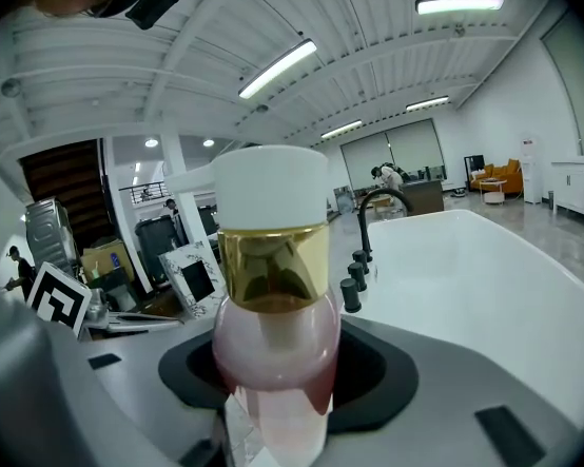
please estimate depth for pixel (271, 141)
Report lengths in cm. Approximately 423 centimetres.
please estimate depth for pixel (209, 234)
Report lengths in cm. Estimated at 266 centimetres.
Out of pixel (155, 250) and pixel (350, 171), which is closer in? Pixel (155, 250), I think.
